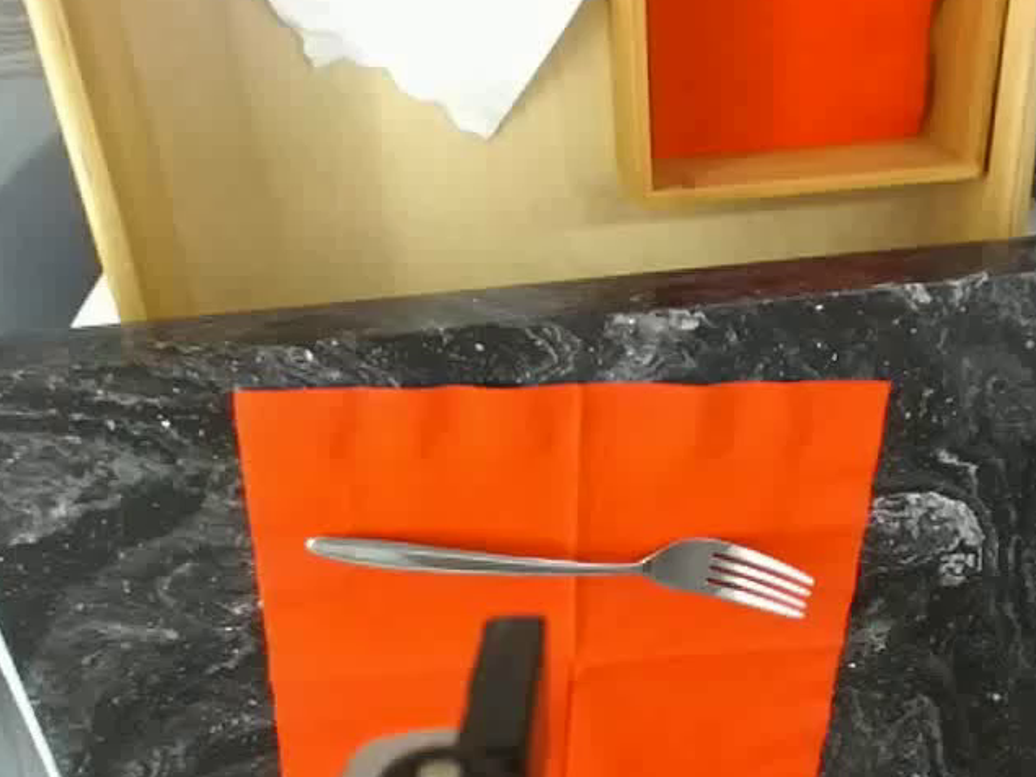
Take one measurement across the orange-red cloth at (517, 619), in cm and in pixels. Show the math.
Actual span ≈ 24.1 cm
Edge pixels: (265, 622), (846, 617)
Span in pixels = √((846 − 265)² + (622 − 617)²) = 581 px
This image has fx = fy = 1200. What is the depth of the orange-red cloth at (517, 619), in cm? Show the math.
Depth = focal length × actual span ÷ span in pixels = 1200 × 24.1 ÷ 581 = 49.8 cm
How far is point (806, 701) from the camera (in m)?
0.543
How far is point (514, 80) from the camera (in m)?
0.520
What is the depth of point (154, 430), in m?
0.423
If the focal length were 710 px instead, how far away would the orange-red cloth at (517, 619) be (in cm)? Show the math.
Depth = focal length × actual span ÷ span in pixels = 710 × 24.1 ÷ 581 = 29.5 cm
